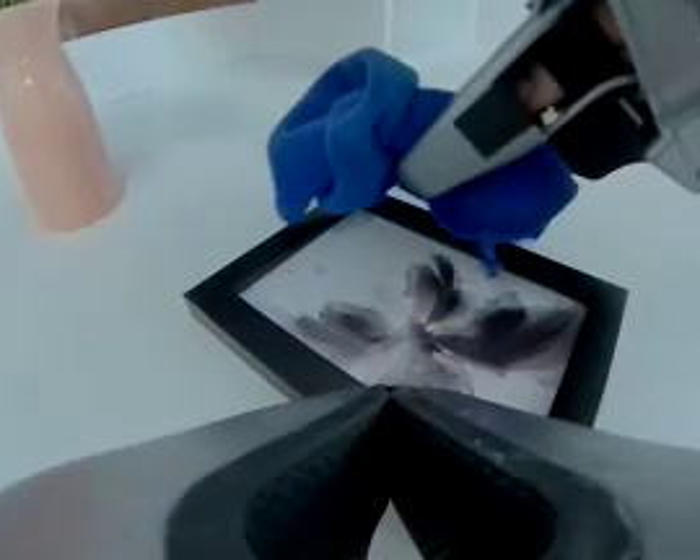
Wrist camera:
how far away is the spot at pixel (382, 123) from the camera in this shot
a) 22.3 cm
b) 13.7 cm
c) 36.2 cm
b
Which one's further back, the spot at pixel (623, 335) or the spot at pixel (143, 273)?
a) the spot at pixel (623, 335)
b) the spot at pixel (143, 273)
b
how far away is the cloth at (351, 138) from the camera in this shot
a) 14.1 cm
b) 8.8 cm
a
